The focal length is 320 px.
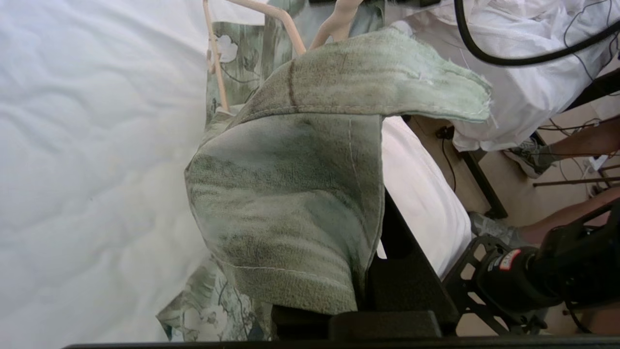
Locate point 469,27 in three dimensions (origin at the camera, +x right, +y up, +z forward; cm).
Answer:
(42.8, 40.8, 83.8)

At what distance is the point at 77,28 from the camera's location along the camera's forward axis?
15.01 inches

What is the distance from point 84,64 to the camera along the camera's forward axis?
379 mm

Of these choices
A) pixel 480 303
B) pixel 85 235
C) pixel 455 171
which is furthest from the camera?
pixel 455 171

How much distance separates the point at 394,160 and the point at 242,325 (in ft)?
1.10

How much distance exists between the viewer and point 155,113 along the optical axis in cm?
39.5

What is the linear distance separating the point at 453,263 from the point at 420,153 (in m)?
0.20

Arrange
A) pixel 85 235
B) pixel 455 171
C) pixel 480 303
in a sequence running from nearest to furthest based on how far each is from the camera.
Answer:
pixel 85 235
pixel 480 303
pixel 455 171

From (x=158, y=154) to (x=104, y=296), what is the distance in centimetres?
16.4

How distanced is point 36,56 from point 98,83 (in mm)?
66

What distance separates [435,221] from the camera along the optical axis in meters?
0.54

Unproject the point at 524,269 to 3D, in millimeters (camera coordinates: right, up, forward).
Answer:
(293, -123, 426)

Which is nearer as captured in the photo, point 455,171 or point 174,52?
point 174,52

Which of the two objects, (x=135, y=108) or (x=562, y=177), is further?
(x=562, y=177)

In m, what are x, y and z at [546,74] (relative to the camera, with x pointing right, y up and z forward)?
(0.646, 0.286, 0.852)

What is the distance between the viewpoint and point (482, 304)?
0.48 meters

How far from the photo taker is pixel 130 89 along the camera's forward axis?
39.3 cm

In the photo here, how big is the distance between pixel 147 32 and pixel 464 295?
0.60 metres

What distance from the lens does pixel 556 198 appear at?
1.67 metres

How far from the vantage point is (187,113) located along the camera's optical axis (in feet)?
1.35

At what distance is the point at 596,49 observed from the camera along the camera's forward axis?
0.89 metres

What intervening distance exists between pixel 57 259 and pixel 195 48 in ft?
0.98

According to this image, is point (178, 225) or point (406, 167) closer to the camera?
point (178, 225)
